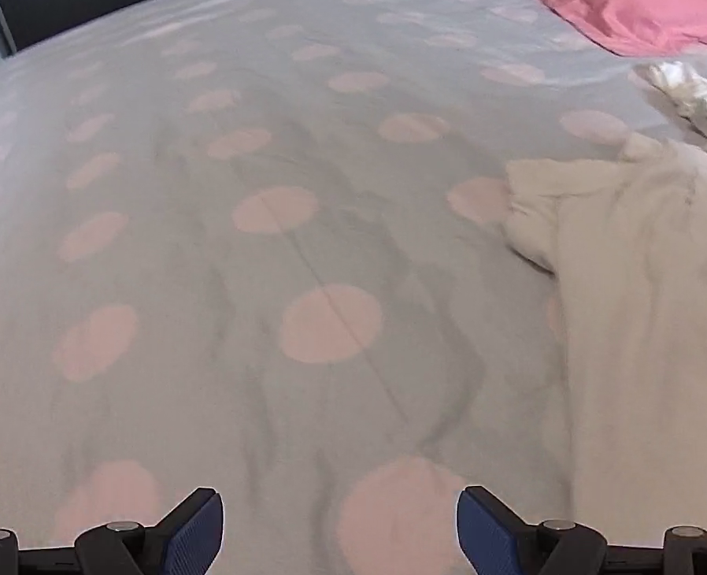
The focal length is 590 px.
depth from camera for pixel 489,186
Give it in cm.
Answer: About 50.6 cm
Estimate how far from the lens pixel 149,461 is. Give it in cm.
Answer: About 34.0 cm
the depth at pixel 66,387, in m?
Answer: About 0.400 m
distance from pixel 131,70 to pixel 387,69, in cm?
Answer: About 50.0 cm
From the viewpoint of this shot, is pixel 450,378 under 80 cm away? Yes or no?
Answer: Yes
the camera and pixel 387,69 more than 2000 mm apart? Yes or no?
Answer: No
